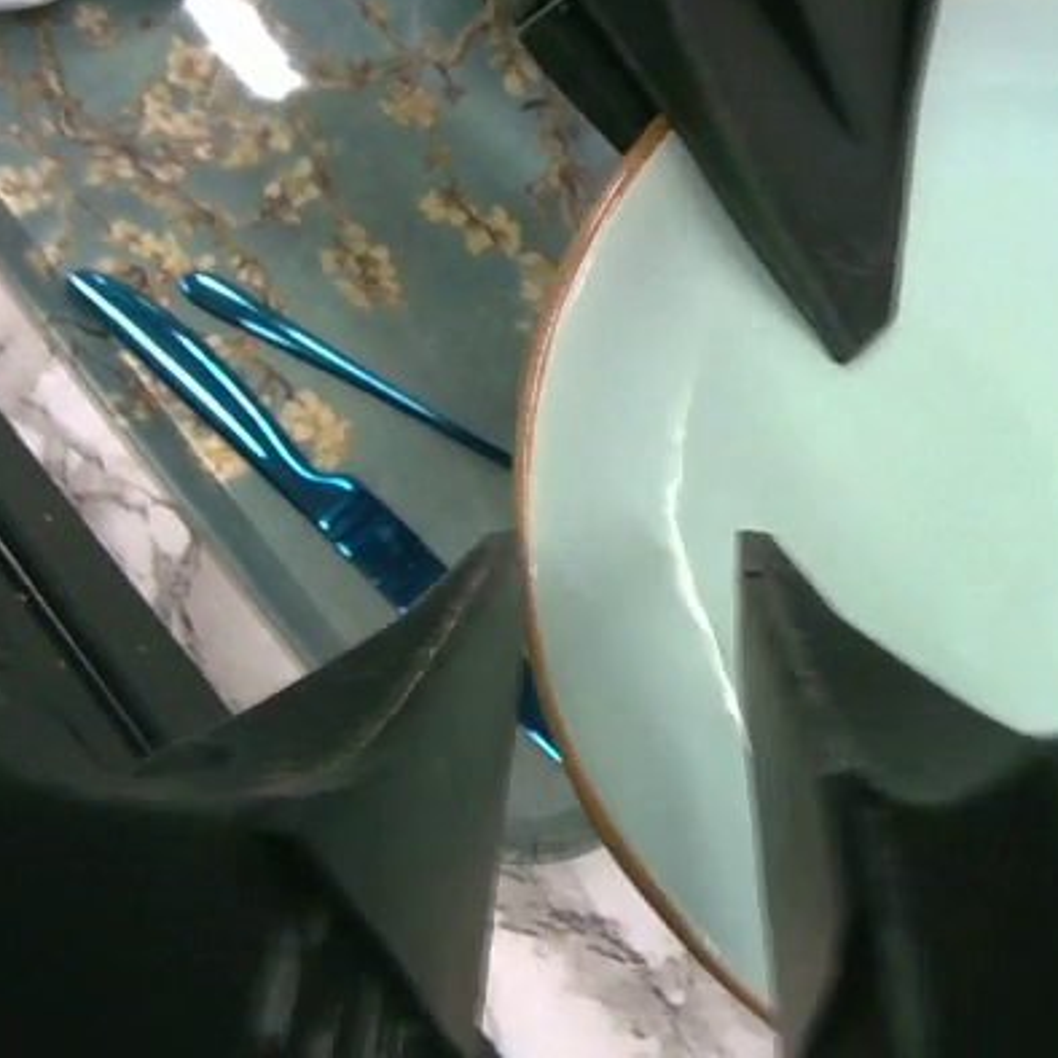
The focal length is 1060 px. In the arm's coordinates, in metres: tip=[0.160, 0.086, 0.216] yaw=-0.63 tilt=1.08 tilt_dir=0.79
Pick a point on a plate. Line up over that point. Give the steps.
Plate: pixel (1016, 439)
Spot straight below the gripper: (614, 562)
Error right in the picture ~ 0.076 m
Error up in the picture ~ 0.023 m
Picture right, in the arm's axes = (cos(yaw), sin(yaw)) = (cos(-0.63), sin(-0.63)) = (0.808, -0.589)
Picture up, in the arm's axes = (-sin(yaw), cos(yaw)) = (0.589, 0.808)
Move = error right * picture right + error up * picture up = 0.076 * (0.808, -0.589) + 0.023 * (0.589, 0.808) = (0.075, -0.026) m
New position = tip + move = (0.160, 0.086) + (0.075, -0.026) = (0.235, 0.060) m
Length of the move = sqrt(0.075**2 + (-0.026)**2) = 0.079 m
Lined up already (within 0.02 m)? 0.079 >= 0.02, so no
